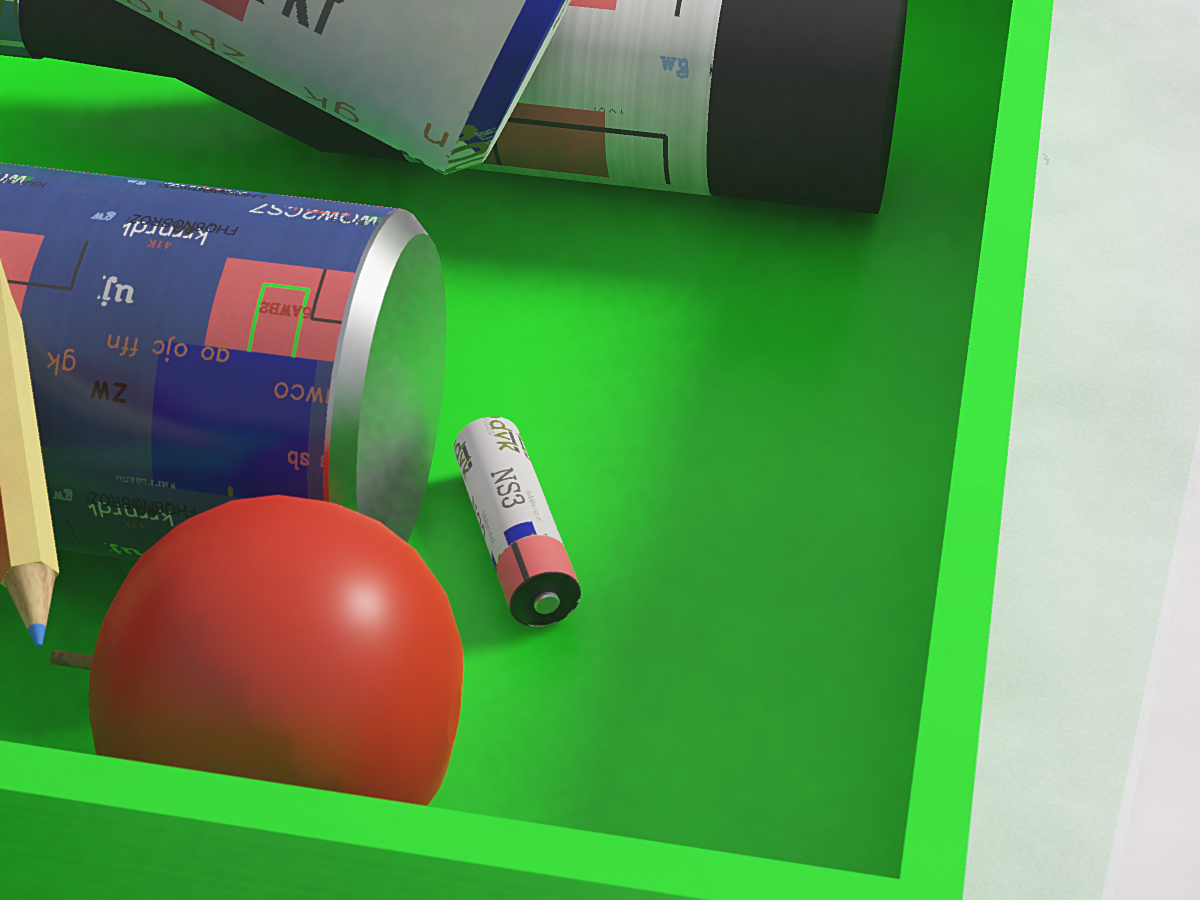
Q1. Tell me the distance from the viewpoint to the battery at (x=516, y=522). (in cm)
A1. 46.1 cm

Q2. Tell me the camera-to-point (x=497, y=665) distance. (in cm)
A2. 45.0 cm

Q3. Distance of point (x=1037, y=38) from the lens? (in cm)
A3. 49.3 cm

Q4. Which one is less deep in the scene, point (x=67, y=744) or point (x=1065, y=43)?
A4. Point (x=67, y=744)

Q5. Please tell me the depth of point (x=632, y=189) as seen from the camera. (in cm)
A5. 57.9 cm

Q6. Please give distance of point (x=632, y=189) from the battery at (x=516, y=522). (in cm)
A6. 14.3 cm

